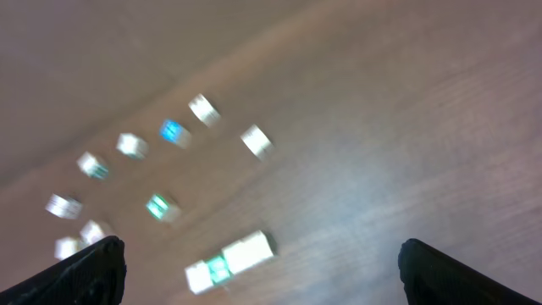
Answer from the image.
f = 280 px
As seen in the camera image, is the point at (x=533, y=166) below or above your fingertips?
Above.

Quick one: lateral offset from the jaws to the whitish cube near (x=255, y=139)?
0.021m left.

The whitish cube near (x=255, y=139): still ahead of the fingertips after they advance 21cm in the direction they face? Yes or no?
Yes.

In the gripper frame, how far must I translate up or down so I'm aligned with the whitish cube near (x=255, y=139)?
0.080m down.

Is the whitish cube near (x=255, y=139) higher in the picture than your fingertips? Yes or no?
Yes.

